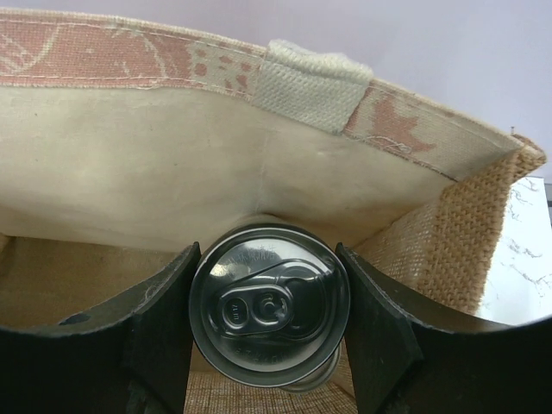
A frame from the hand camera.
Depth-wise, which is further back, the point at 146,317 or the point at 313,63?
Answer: the point at 313,63
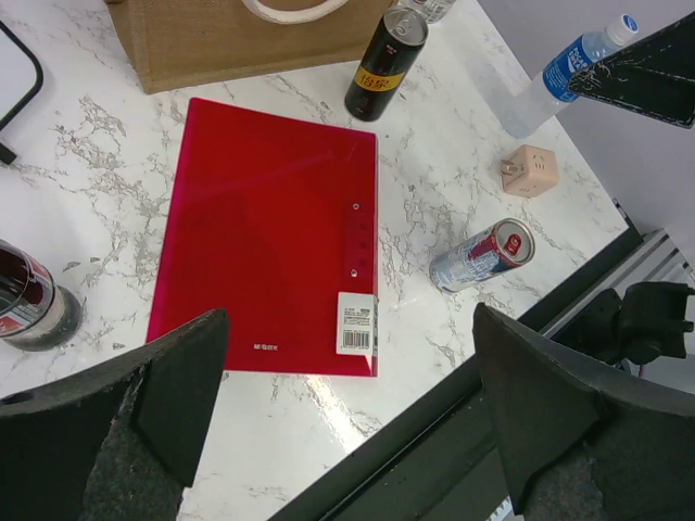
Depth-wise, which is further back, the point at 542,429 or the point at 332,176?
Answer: the point at 332,176
